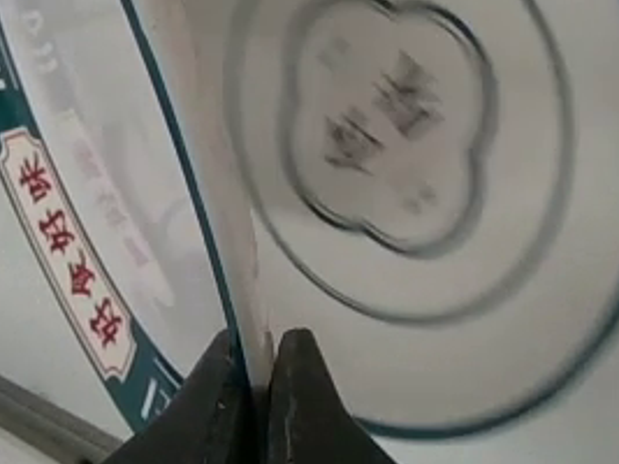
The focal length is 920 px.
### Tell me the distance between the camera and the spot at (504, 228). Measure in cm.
about 23.7 centimetres

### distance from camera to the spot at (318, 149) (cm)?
about 27.2 centimetres

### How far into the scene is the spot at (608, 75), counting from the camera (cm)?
about 21.2 centimetres

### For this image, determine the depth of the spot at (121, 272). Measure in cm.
about 17.9 centimetres

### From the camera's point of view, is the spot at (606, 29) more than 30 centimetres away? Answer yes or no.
no

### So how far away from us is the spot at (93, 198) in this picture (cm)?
about 17.8 centimetres

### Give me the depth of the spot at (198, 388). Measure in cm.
about 11.3 centimetres

